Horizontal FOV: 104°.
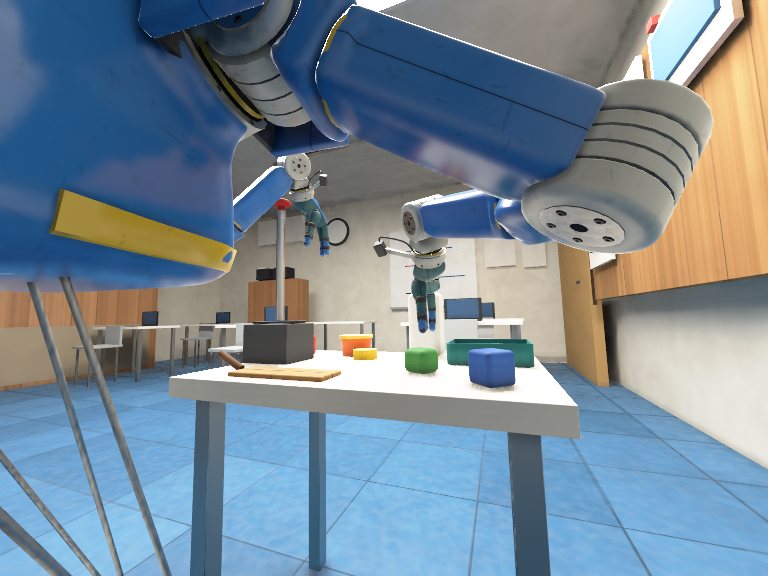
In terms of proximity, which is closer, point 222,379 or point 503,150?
point 503,150

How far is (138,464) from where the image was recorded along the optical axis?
165.8 cm

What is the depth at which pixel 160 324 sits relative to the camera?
614.0 centimetres

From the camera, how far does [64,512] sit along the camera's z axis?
1.249 meters

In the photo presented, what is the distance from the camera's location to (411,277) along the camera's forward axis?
5727 millimetres

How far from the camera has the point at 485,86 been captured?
8.54 inches

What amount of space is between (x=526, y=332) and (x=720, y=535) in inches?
164.29

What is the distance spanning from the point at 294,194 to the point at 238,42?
561mm

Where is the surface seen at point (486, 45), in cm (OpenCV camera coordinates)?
(92.8, -219.6, 274.1)

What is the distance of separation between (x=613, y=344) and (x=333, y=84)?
13.547ft

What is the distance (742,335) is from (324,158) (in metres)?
4.543

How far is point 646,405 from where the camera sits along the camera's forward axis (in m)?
2.493

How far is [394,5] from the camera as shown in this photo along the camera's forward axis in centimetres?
235.1

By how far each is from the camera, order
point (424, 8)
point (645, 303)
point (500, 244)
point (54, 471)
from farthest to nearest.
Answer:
point (500, 244) → point (645, 303) → point (424, 8) → point (54, 471)

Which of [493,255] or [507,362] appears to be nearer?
[507,362]

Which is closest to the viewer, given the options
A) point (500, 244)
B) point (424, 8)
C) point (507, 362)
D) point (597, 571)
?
point (507, 362)

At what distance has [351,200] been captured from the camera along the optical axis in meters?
6.283

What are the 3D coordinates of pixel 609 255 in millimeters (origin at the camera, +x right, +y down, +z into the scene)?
(1864, -269, 2502)

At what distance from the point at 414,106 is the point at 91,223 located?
0.769ft

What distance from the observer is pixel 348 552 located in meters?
1.001

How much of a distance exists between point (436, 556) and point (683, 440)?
1818 millimetres

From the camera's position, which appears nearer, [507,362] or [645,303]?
[507,362]

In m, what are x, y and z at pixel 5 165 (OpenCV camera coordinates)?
(-0.199, -0.065, 0.159)
